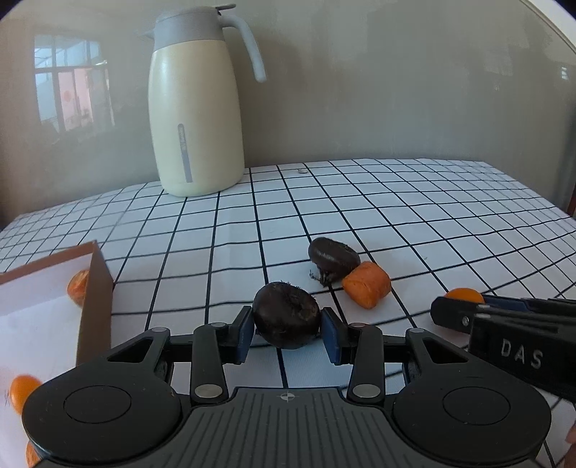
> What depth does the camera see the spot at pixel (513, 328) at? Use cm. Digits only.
7.3
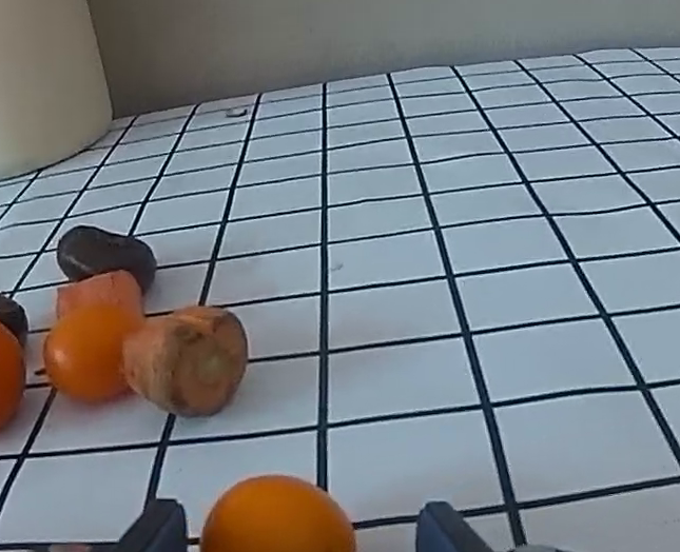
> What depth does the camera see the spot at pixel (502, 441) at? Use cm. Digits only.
20.5
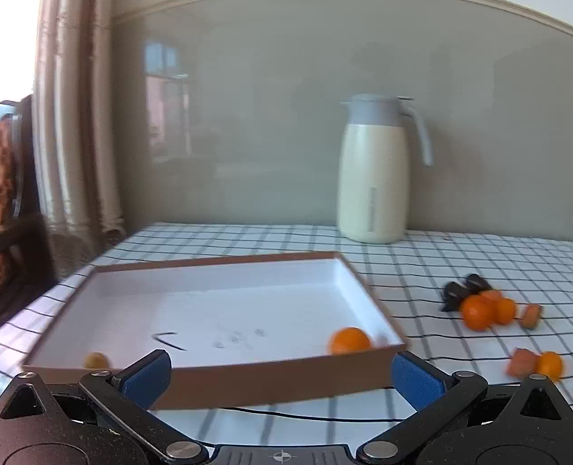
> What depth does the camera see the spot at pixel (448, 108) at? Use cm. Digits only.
62.0
